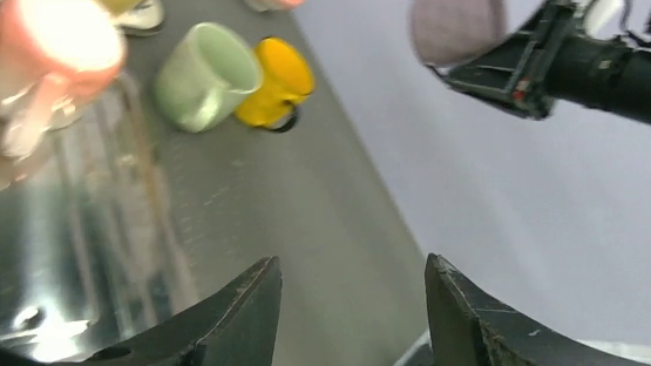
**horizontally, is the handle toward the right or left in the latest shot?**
left

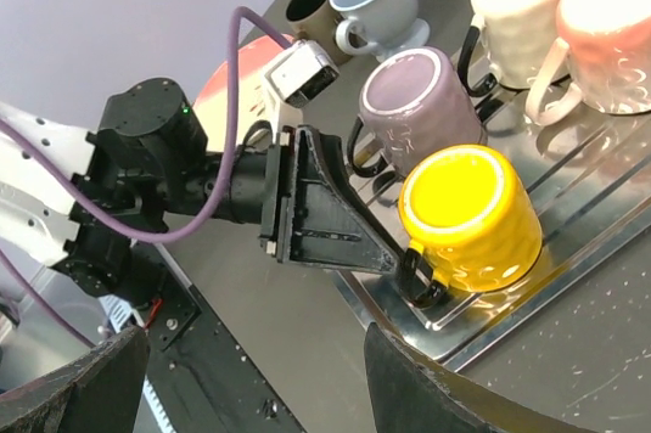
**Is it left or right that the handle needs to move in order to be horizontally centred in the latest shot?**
left

